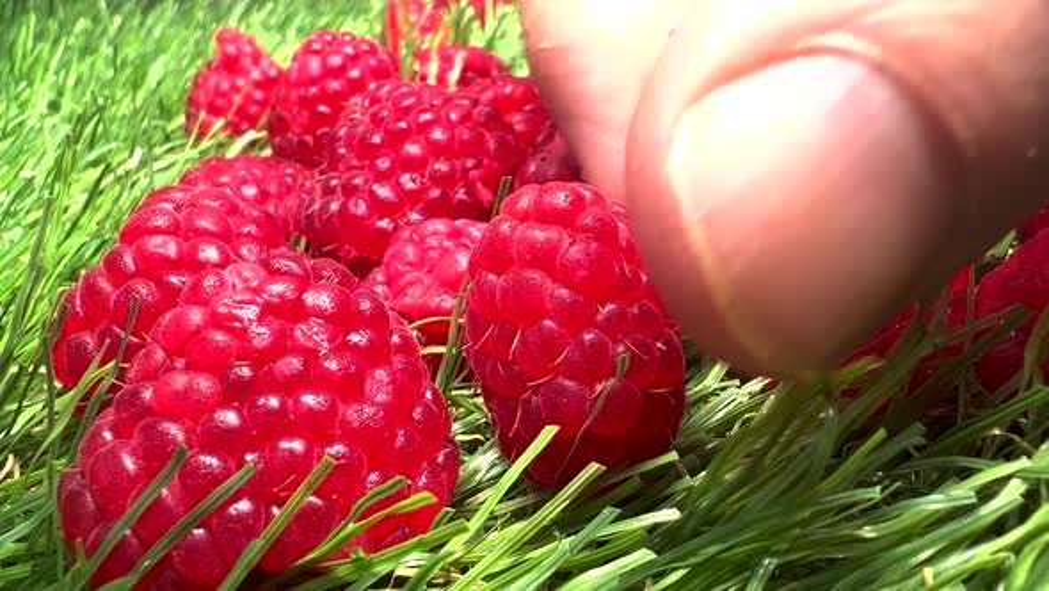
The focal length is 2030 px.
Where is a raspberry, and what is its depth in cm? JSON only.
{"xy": [569, 333], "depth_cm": 15.3}
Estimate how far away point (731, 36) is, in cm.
11.9
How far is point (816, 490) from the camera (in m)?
0.141
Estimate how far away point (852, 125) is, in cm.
11.7
